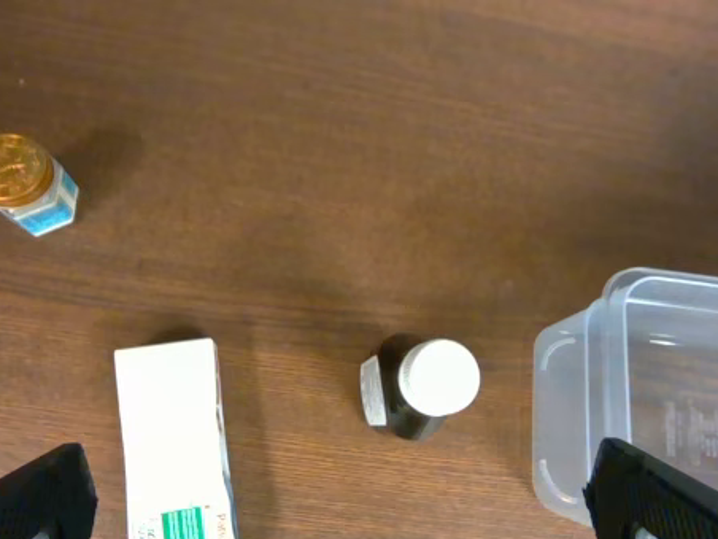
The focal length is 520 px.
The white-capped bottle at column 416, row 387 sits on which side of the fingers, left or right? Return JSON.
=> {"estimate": "right"}
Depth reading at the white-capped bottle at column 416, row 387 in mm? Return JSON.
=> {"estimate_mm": 204}
